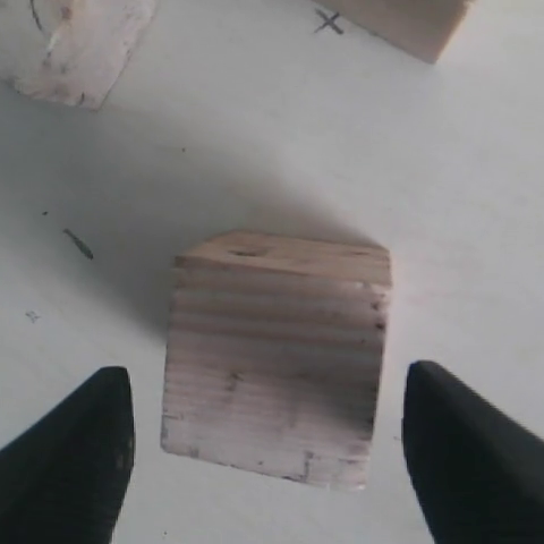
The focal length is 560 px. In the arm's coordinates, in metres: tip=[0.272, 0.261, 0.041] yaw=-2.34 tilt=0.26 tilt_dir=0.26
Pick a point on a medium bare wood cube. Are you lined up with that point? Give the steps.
Medium bare wood cube: at (274, 363)
Where the gripper would land: (275, 388)
Gap right in the image ≈ 0.000 m
Gap up in the image ≈ 0.006 m
Image right, in the arm's axes = (cos(yaw), sin(yaw)) = (cos(-2.34), sin(-2.34)) = (-0.696, -0.718)
Image up, in the arm's axes = (-sin(yaw), cos(yaw)) = (0.718, -0.696)
Move = gap right · image right + gap up · image up = 0.000 · (-0.696, -0.718) + 0.006 · (0.718, -0.696) = (0.004, -0.004) m
New position = tip + move = (0.272, 0.261) + (0.004, -0.004) = (0.276, 0.257) m
Distance to move = √(0.004² + (-0.004)²) = 0.006 m
Lined up (within 0.02 m)? 0.006 < 0.02, so yes
